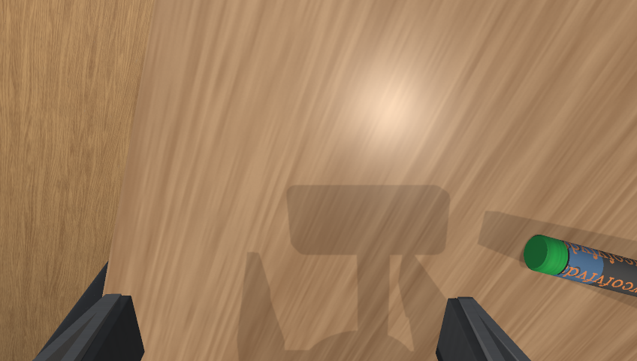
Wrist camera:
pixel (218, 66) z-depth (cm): 15.3
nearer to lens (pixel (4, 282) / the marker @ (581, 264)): marker @ (581, 264)
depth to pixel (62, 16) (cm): 100.2
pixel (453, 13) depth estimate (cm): 14.5
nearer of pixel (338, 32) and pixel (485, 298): pixel (338, 32)
